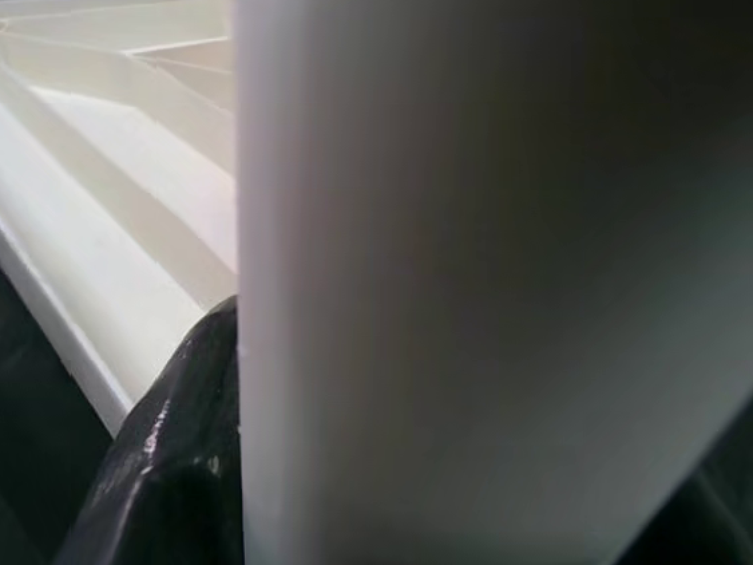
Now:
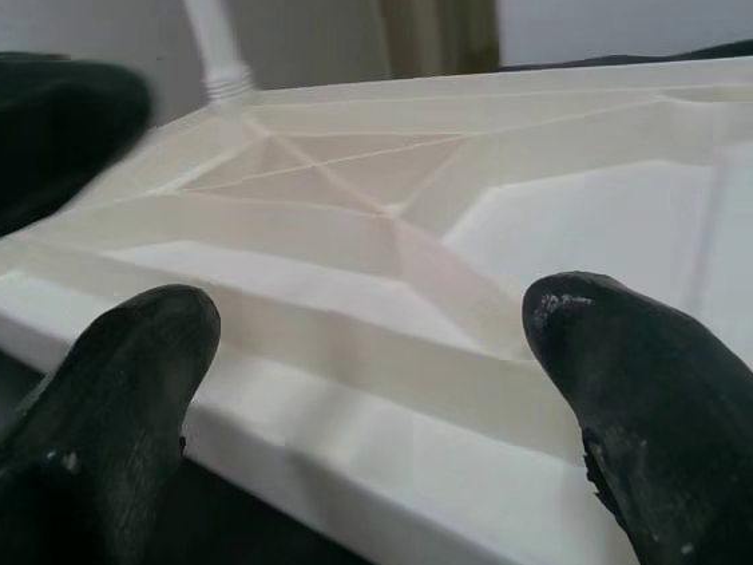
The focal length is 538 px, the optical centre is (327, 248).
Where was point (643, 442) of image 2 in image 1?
on the gripper
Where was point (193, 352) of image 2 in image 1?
on the gripper
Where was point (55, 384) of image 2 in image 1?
on the gripper
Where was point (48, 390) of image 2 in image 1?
on the gripper
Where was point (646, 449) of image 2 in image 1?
on the gripper
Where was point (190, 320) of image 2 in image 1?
on the gripper
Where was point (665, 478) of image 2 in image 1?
on the gripper
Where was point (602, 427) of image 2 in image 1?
on the gripper
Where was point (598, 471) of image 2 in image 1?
on the gripper
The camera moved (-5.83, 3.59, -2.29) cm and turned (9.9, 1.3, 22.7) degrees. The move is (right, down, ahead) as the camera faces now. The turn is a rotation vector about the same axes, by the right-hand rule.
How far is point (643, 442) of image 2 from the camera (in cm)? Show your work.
Same point in image 1: it moves with the camera, so can't triangulate
Estimated depth ≈ 6.8 cm
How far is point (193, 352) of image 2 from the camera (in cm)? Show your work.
Same point in image 1: it moves with the camera, so can't triangulate
Estimated depth ≈ 9.3 cm
